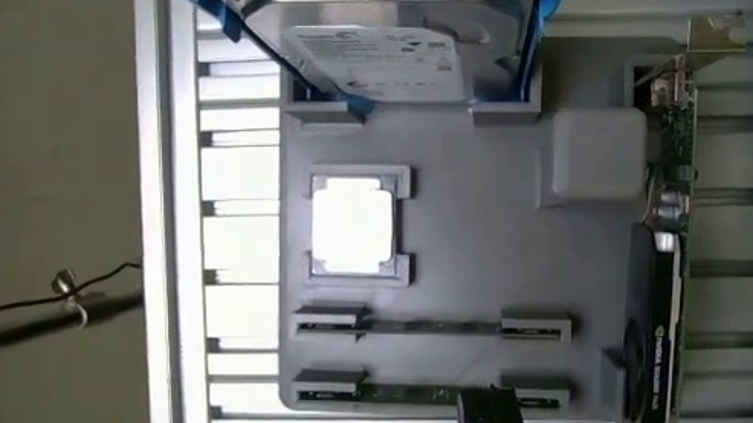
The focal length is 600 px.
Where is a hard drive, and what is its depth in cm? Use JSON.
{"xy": [399, 55], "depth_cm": 23.9}
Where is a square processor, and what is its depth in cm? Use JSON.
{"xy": [359, 228], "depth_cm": 31.7}
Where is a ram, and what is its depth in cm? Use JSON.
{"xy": [405, 394], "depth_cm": 31.9}
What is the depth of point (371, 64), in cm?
25.2
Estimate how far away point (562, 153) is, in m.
0.19
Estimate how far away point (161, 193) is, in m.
0.34
